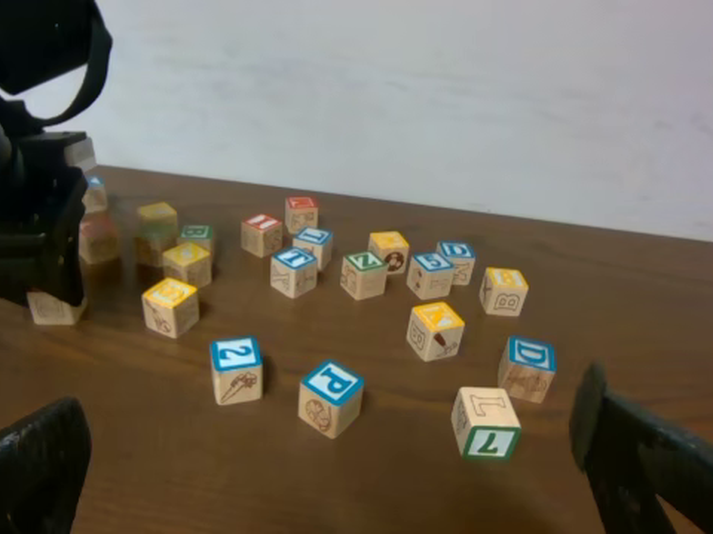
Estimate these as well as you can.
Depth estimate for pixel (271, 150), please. 0.603 metres
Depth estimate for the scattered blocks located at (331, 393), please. 0.288 metres
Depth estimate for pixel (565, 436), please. 0.322 metres
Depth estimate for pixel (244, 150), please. 0.606 metres
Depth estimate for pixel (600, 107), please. 0.545 metres
